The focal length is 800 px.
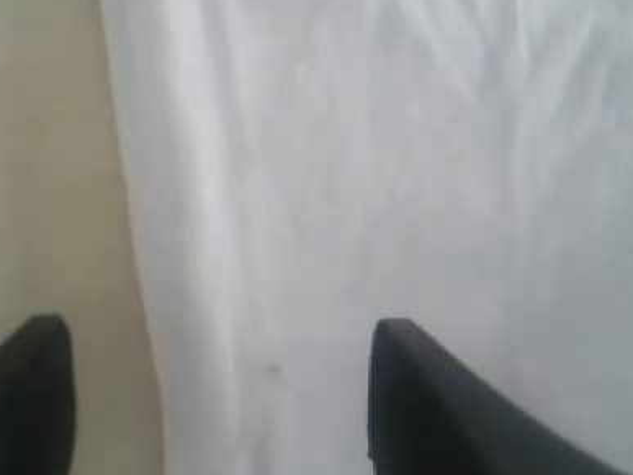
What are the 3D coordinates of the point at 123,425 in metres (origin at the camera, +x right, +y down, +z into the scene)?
(-0.035, 0.034, 0.144)

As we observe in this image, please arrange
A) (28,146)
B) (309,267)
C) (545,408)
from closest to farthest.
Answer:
(28,146) < (309,267) < (545,408)

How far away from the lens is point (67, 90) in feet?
0.409

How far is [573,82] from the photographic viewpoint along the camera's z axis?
0.190 meters

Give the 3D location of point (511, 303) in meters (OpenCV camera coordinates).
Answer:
(0.045, 0.016, 0.197)

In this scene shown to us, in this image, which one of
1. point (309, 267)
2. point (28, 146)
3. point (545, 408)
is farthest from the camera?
point (545, 408)

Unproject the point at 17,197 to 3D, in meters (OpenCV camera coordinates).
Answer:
(-0.047, -0.006, 0.124)

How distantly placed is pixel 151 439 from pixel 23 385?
4.9 cm

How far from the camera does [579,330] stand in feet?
0.704

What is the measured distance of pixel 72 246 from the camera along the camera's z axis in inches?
5.14

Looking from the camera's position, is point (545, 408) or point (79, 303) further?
point (545, 408)

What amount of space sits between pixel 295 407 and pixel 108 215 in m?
0.058

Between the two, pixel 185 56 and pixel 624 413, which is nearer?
pixel 185 56

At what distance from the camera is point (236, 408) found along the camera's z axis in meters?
0.156

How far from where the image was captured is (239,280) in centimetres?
15.0

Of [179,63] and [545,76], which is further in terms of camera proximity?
[545,76]

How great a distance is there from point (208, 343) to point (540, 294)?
0.299 ft

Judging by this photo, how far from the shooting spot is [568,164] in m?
0.195

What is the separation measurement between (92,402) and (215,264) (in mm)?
32

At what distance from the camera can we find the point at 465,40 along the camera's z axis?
0.550 feet

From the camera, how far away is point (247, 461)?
0.161 m

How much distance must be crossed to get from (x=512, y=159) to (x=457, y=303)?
3.4 cm
